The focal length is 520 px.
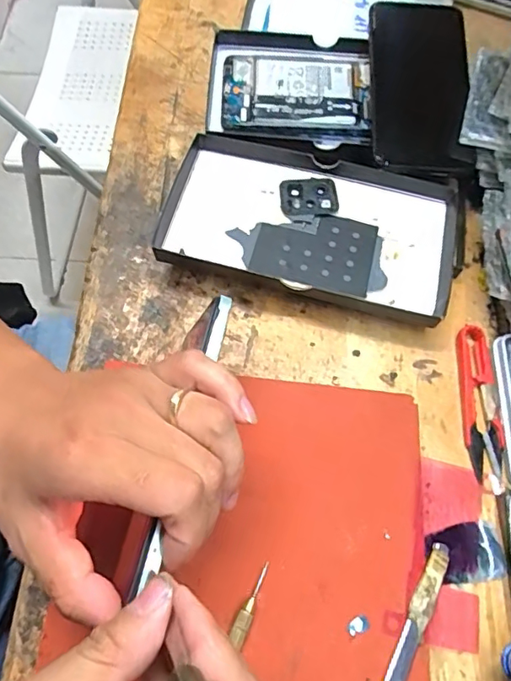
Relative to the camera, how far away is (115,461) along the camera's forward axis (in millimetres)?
212

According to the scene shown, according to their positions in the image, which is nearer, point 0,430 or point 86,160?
point 0,430

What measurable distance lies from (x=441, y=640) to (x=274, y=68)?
40.4cm

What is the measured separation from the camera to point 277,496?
1.009 ft

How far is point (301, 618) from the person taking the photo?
284 millimetres

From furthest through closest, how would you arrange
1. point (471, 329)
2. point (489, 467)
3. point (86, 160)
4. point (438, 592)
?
point (86, 160) → point (471, 329) → point (489, 467) → point (438, 592)

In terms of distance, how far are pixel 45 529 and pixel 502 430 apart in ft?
0.887

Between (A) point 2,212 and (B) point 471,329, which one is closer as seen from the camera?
(B) point 471,329

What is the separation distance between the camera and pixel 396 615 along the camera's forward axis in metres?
0.286

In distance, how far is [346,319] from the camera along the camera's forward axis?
0.368m

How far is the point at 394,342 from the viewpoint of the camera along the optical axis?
36.1cm

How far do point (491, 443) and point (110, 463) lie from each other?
241mm

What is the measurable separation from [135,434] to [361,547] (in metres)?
0.156

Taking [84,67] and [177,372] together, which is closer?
[177,372]

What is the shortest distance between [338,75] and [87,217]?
88.9 centimetres

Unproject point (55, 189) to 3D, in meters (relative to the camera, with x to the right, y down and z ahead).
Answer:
(-0.444, -0.335, 1.161)

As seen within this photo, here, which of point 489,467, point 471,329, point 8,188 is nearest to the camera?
point 489,467

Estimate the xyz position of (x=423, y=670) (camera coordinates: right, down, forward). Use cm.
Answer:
(8.9, 17.4, 27.7)

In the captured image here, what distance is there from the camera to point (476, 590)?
29.8cm

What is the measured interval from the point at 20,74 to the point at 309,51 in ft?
3.927

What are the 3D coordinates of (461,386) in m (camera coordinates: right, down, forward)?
(0.137, 0.030, 0.348)

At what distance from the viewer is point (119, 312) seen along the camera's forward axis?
36.0 cm

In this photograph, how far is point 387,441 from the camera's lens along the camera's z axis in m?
0.322
